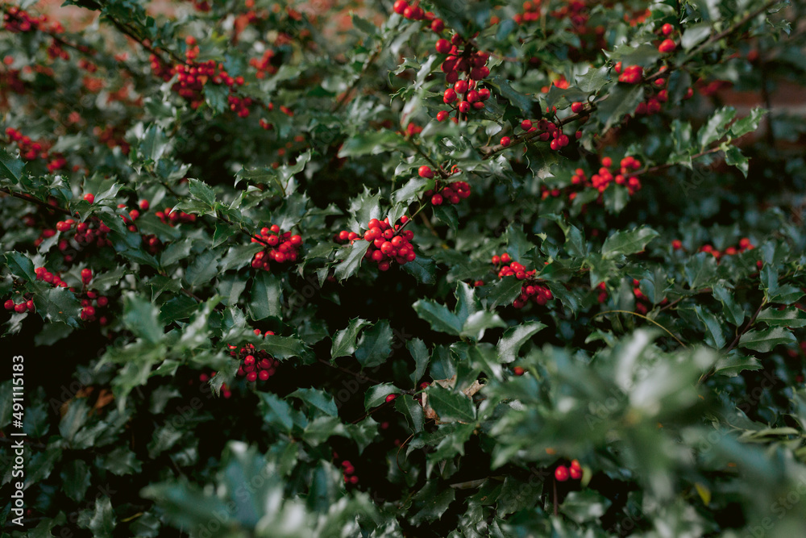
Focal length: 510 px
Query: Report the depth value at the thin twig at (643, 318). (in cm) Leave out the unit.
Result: 43.4
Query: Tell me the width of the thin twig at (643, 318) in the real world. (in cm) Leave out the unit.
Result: 0.3
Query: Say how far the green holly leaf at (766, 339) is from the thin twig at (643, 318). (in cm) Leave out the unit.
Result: 8.9
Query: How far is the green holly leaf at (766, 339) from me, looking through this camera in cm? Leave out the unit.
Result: 40.1
